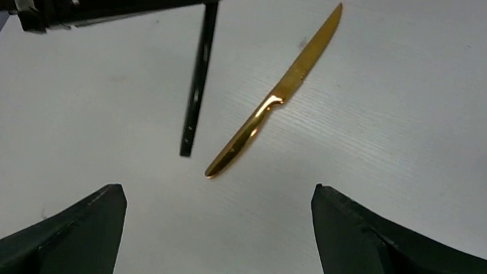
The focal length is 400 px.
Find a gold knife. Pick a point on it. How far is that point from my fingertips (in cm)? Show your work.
Where the fingertips would meet: at (215, 194), depth ~ 14.9 cm
Gold knife: at (305, 61), depth ~ 39.0 cm
Forward = object depth - fingertip depth = 39.0 - 14.9 = 24.1 cm
Right of the fingertips ~ 8.8 cm
Down from the fingertips ~ -9.6 cm
Total distance = sqrt(forward**2 + right**2 + down**2) = sqrt(24.1**2 + 8.8**2 + (-9.6)**2) = 27.4 cm
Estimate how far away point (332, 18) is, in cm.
39.1
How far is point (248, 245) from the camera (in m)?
0.362
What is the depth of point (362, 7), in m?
0.383
